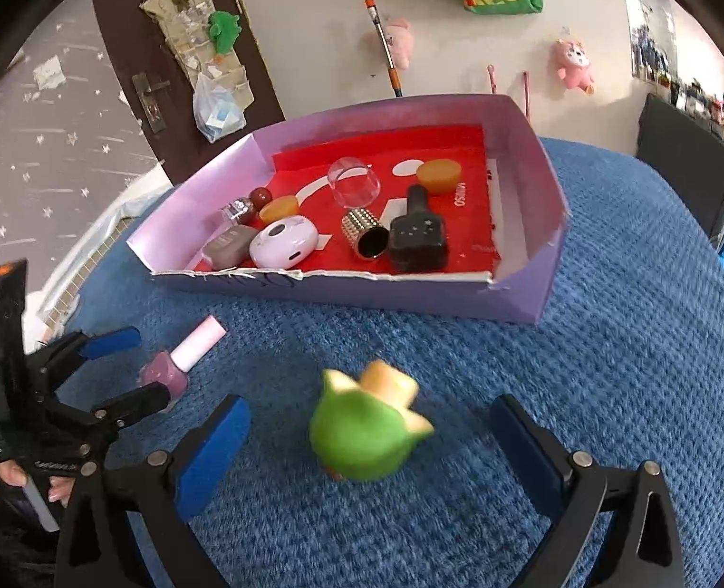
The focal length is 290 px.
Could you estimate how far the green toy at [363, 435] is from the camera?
Estimated at 8.7 centimeters.
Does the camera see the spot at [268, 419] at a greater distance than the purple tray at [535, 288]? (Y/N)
Y
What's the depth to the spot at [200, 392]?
15.7 centimeters, roughly.
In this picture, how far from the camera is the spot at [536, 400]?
That's 10.7 centimeters.
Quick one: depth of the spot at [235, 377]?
15.8 centimeters.
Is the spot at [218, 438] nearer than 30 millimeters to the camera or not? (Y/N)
N
